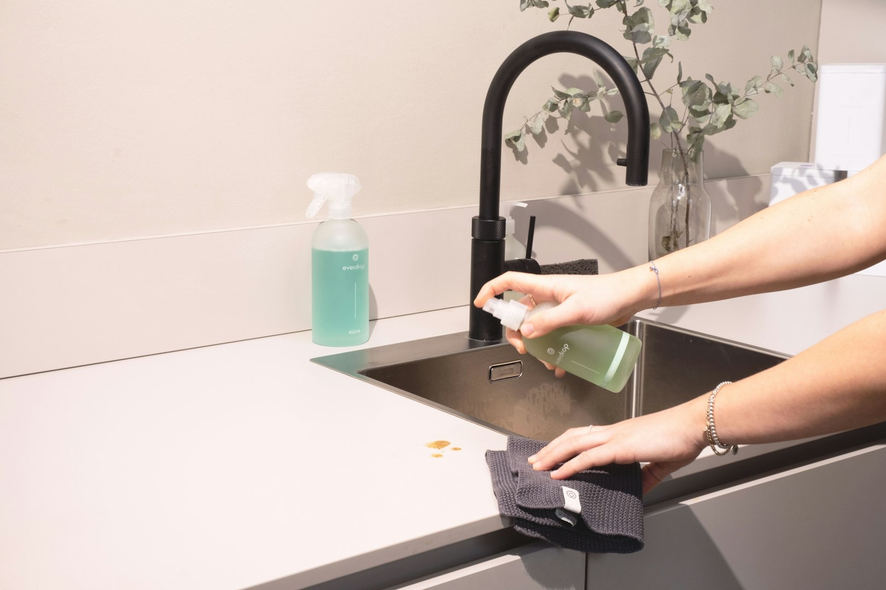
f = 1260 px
The silver beaded bracelet at (713, 429) closer than the glass vase at (678, 205)? (Y/N) Y
So is the spray bottle nozzle at (333, 194) further from the camera than 8.1 ft, would you say? (Y/N) N
Of the spray bottle with teal liquid at (338, 264) and the spot at (719, 175), is the latter farther from the camera? (Y/N) Y
What's the 3D distance the glass vase at (678, 205) to the spray bottle nozzle at (333, 194)? 2.0 ft
